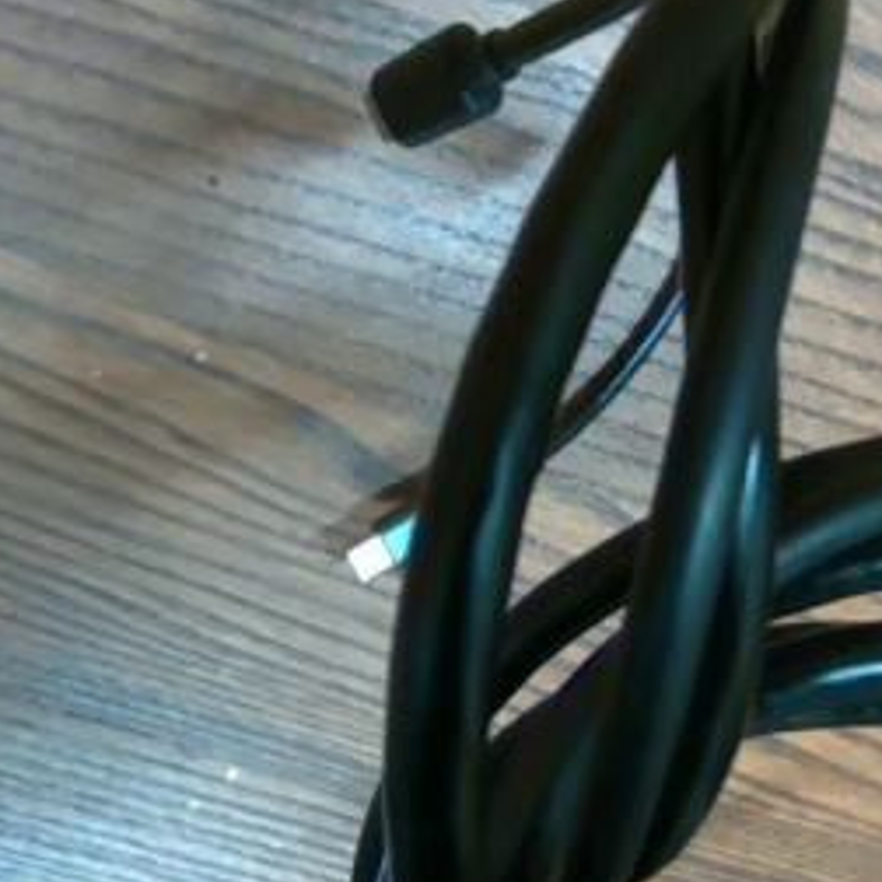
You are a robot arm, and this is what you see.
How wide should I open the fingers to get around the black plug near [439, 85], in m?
0.015 meters
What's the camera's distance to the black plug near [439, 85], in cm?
21.0 centimeters
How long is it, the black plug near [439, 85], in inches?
1.0 inches
